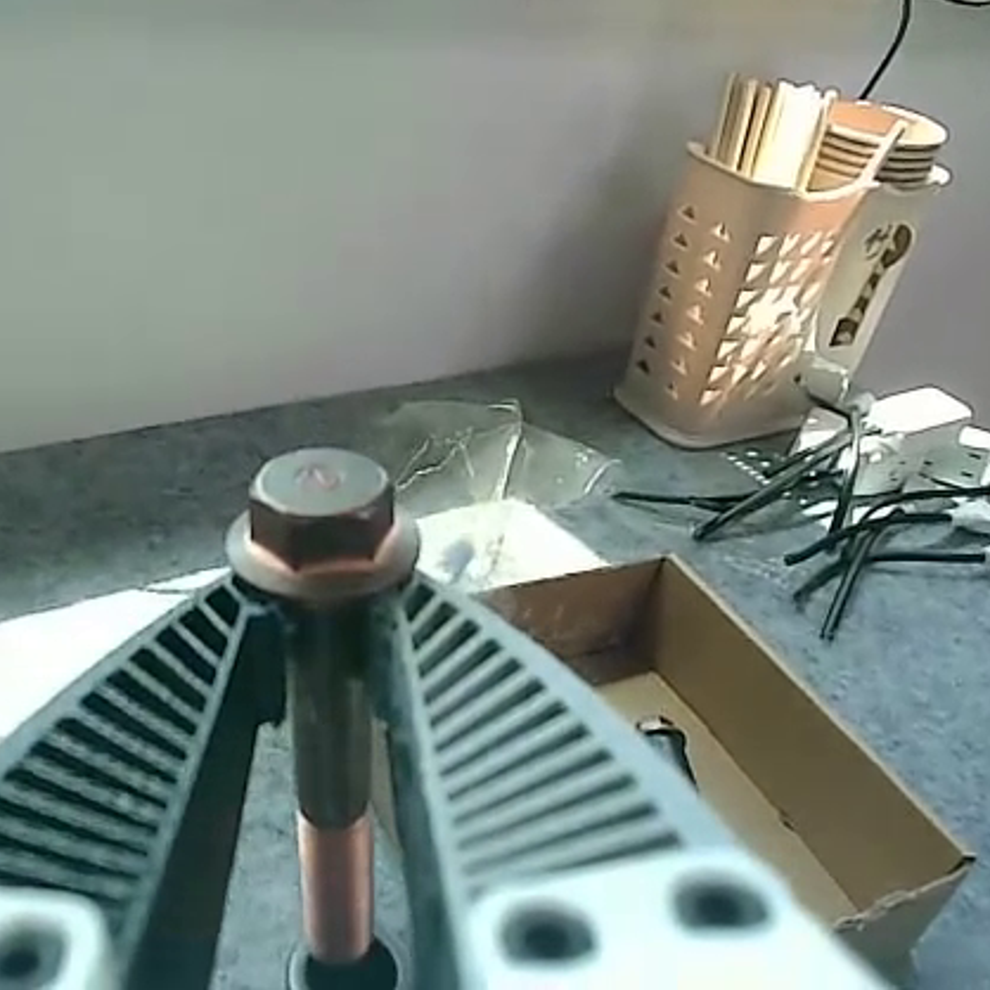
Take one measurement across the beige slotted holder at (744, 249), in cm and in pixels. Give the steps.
Actual span ≈ 15.5 cm
Opposite edges: (694, 447), (776, 185)
Span in the image = √((776 − 694)² + (447 − 185)²) = 275 px
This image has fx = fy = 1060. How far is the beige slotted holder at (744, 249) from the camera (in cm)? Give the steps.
Depth = focal length × actual span ÷ span in the image = 1060 × 15.5 ÷ 275 = 59.7 cm
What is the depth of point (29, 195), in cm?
46.9
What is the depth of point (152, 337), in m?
0.539
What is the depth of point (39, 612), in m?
0.437
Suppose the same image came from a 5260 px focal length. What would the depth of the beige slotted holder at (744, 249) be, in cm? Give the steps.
Depth = focal length × actual span ÷ span in the image = 5260 × 15.5 ÷ 275 = 296.5 cm
